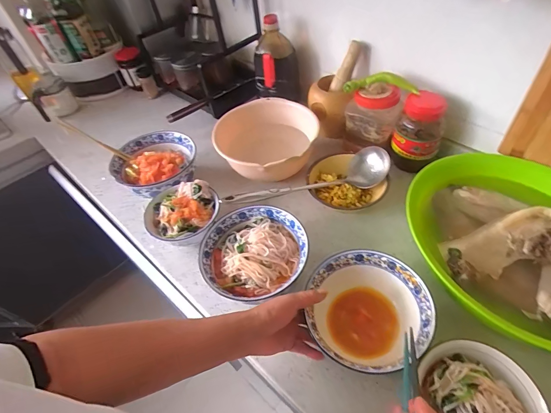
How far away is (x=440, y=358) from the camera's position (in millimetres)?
398

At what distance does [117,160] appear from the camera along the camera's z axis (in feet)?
2.279

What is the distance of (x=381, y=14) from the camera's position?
110.9 cm

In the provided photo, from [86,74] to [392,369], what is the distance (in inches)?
40.42

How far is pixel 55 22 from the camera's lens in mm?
844

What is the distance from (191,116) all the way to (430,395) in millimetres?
757

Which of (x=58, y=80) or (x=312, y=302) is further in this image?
(x=58, y=80)

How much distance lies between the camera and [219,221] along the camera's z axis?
0.549 m

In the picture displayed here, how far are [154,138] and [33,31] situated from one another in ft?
1.611

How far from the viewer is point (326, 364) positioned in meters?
0.456

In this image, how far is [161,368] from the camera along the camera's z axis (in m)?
0.346

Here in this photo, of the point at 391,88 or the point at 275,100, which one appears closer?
the point at 391,88

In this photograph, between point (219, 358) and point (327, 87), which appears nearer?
point (219, 358)

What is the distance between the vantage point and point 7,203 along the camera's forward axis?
0.923 m

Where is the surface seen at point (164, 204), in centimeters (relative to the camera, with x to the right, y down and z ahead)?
(-20.0, -0.3, 59.5)

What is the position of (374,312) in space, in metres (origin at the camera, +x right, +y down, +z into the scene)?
(0.153, 0.162, 0.478)

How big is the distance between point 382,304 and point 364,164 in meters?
0.275

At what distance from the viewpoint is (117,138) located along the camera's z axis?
3.185 ft

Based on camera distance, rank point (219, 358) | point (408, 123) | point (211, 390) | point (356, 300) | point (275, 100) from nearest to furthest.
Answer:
1. point (219, 358)
2. point (356, 300)
3. point (408, 123)
4. point (275, 100)
5. point (211, 390)

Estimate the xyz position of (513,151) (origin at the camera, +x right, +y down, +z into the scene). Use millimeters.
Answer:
(428, -99, 540)

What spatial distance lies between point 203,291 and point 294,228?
0.618 feet

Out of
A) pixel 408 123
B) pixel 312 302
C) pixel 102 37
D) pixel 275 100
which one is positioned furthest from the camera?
pixel 102 37

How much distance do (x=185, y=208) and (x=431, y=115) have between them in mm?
491
